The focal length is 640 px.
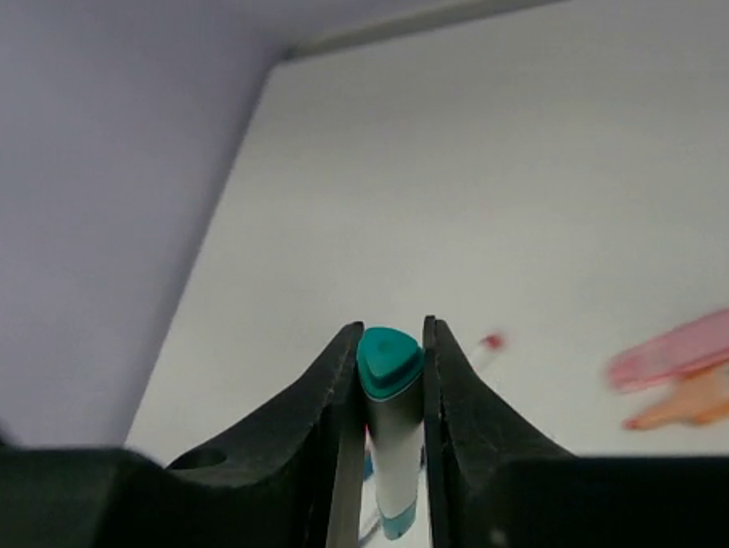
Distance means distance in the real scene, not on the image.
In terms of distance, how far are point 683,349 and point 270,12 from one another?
1.950ft

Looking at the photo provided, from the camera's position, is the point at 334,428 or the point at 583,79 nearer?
the point at 334,428

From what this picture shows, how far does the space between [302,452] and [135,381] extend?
30.55 inches

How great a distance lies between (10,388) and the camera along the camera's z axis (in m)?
0.707

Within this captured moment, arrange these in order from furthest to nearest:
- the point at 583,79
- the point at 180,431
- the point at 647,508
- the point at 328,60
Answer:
1. the point at 328,60
2. the point at 180,431
3. the point at 583,79
4. the point at 647,508

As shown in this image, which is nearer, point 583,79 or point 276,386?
point 583,79

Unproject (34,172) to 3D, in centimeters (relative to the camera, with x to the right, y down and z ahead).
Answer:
(-35.4, -10.9, 70.8)

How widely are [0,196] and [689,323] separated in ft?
2.188

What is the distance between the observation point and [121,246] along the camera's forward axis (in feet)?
2.544

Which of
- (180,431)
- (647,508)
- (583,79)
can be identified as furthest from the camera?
(180,431)

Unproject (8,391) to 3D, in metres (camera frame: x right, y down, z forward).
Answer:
(-0.376, 0.124, 0.706)

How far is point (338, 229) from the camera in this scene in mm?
615

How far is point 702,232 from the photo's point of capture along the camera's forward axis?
36.5 centimetres

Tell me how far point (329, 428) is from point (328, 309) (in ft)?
1.621

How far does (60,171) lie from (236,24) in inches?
10.52

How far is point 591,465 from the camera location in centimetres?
3.3

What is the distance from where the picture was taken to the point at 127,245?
0.781 m

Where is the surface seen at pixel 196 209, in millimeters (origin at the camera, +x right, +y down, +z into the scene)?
(-215, -83, 837)

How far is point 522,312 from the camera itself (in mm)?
435

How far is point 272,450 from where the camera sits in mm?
80

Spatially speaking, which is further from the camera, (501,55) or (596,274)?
(501,55)

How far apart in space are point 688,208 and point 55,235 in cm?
64.3

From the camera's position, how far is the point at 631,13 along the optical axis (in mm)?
460
